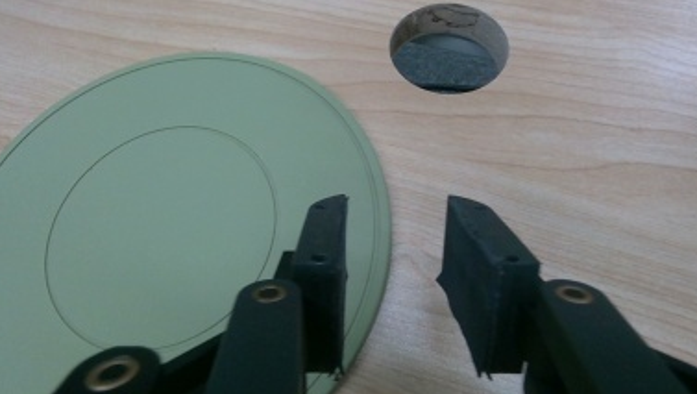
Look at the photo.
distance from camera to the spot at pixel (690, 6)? 0.167 m
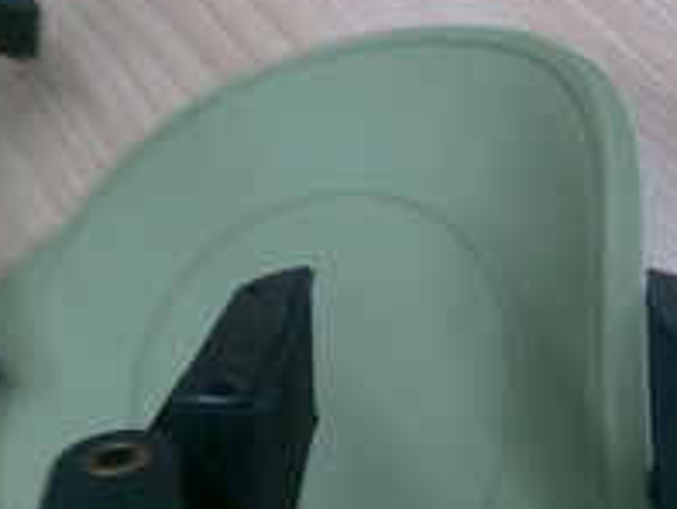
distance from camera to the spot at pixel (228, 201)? 0.171 m
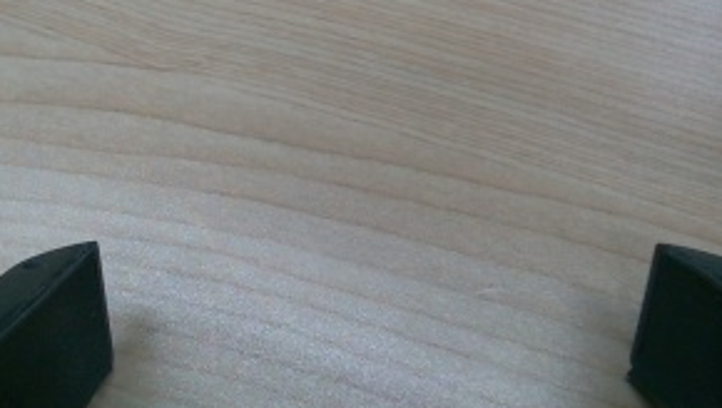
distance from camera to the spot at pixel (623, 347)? 0.101 m
